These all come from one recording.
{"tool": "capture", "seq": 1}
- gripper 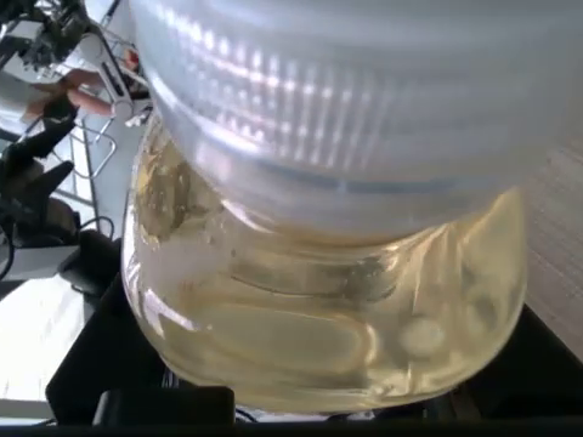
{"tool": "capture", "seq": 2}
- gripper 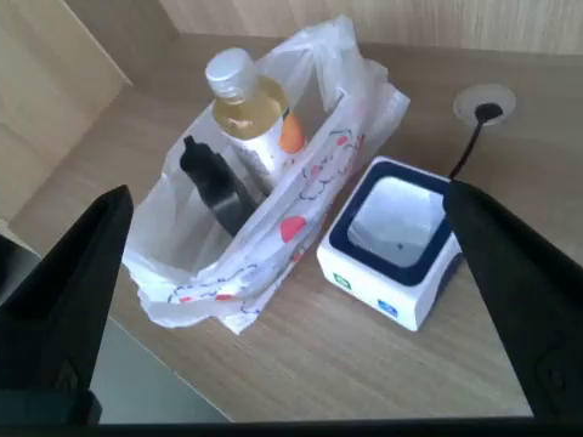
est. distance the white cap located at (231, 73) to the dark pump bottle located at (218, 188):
100mm
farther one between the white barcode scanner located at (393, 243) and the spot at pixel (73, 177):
The spot at pixel (73, 177)
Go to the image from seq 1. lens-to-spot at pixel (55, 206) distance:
472mm
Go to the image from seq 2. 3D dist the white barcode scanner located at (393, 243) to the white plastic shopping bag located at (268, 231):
105mm
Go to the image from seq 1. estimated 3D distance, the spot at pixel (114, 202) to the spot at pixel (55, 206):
2414mm
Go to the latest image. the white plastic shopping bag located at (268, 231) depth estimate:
345mm
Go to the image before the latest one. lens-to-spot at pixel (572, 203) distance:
287mm
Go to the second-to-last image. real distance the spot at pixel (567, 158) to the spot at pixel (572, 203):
36mm
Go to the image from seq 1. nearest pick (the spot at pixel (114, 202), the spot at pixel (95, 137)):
The spot at pixel (114, 202)
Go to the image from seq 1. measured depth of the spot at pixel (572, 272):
272mm
